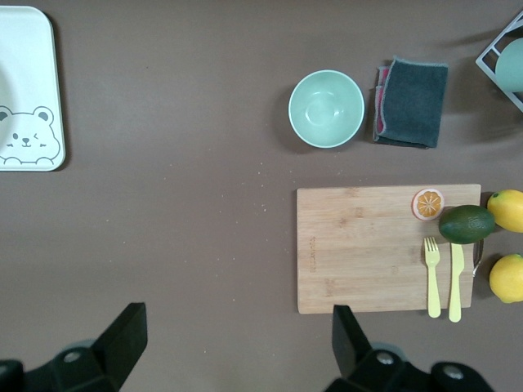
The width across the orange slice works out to 6 cm.
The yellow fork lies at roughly 58 cm from the camera.
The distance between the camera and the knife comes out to 58 cm.
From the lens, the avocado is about 51 cm away.
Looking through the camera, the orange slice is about 56 cm away.
